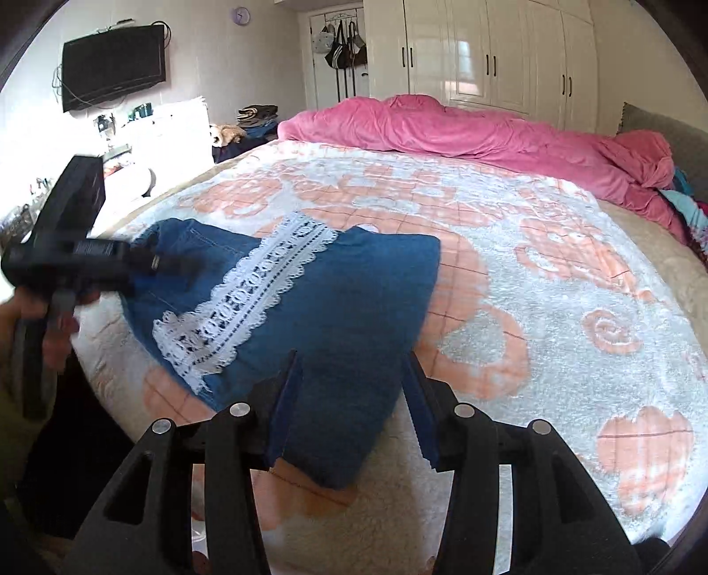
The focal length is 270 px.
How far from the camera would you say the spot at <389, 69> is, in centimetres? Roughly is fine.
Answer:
189 cm
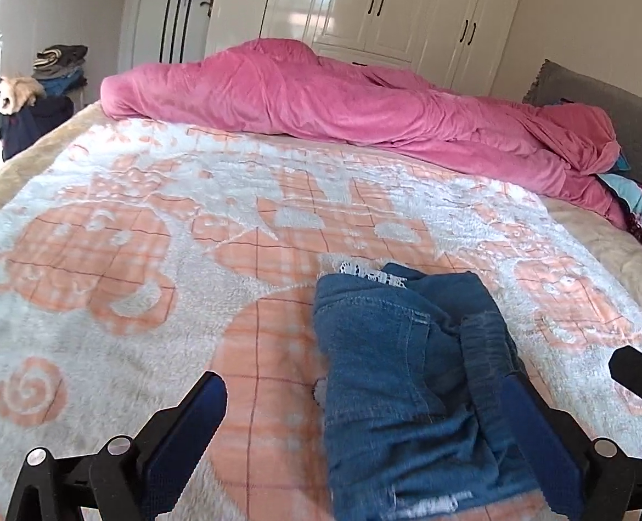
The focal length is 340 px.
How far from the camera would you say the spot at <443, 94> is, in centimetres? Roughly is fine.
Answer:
79 cm
